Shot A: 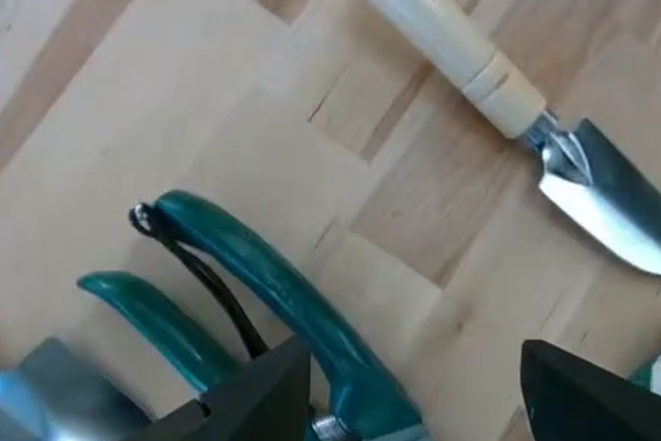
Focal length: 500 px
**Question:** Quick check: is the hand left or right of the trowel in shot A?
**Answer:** left

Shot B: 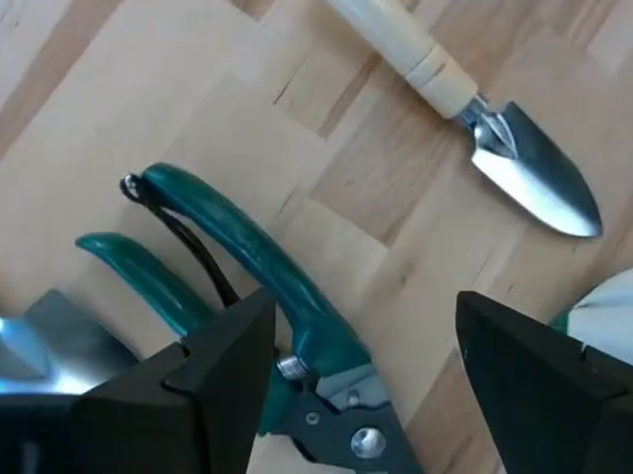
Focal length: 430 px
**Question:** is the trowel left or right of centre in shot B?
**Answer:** right

